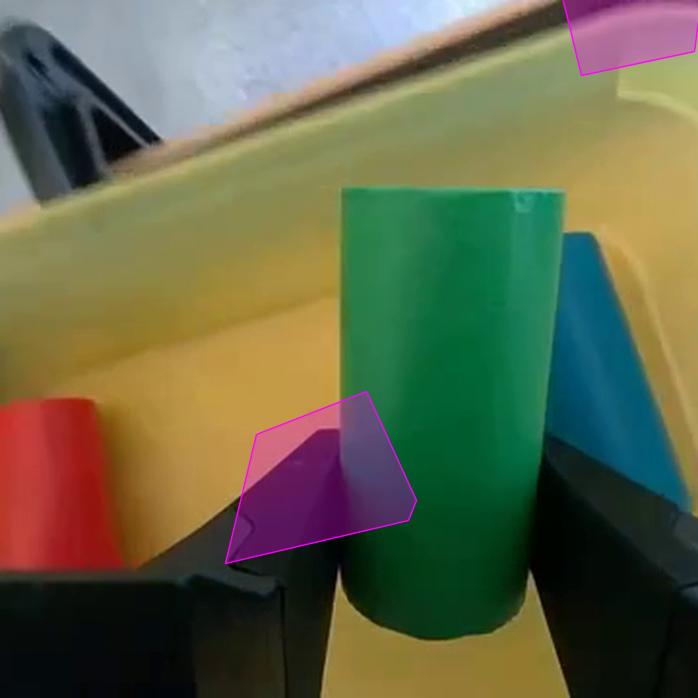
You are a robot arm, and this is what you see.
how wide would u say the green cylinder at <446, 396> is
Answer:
Roughly 27 millimeters.
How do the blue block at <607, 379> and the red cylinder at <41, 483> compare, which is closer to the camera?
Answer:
The blue block.
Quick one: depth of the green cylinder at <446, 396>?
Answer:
Roughly 77 millimeters.
